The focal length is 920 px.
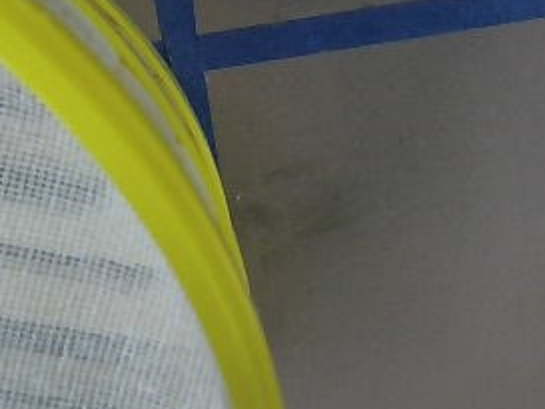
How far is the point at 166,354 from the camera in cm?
16.1

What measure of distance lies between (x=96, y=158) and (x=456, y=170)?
159 mm

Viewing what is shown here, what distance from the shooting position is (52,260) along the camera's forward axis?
0.520 feet

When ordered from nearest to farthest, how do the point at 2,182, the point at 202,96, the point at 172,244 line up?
the point at 172,244 < the point at 2,182 < the point at 202,96

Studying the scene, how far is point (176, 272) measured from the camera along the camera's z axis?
126 millimetres

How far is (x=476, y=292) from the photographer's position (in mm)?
269

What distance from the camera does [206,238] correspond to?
0.126m

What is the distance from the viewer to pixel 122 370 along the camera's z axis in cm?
16.4

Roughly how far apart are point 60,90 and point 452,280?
17.5 centimetres

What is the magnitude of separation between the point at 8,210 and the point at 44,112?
2.0cm

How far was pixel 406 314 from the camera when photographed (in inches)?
10.63

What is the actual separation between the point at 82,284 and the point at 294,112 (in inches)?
4.24

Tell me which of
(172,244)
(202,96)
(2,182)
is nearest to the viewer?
(172,244)

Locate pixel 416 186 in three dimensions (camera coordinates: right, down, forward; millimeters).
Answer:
(40, -5, 260)

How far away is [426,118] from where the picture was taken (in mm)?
255

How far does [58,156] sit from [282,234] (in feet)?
0.388

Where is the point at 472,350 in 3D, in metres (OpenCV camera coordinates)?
(0.057, 0.042, 0.274)

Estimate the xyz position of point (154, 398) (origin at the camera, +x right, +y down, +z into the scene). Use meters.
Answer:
(-0.021, 0.034, 0.165)

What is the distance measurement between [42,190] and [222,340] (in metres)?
0.045

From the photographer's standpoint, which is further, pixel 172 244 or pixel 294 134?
pixel 294 134

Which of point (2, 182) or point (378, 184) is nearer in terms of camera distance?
point (2, 182)

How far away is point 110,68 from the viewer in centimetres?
12.3
